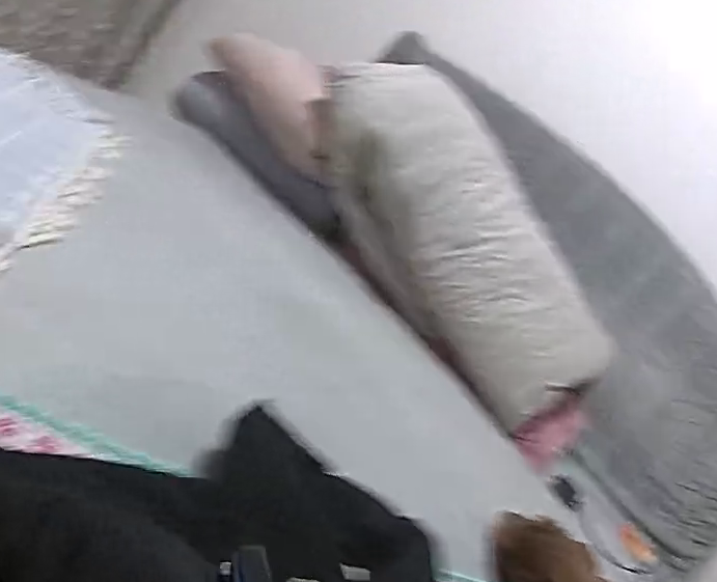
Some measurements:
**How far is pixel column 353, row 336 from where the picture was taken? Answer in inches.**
37.9

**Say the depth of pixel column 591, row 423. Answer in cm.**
154.3

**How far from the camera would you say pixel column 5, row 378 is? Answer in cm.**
32.4

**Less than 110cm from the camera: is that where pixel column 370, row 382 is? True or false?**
True.

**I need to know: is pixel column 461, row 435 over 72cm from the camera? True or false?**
True.

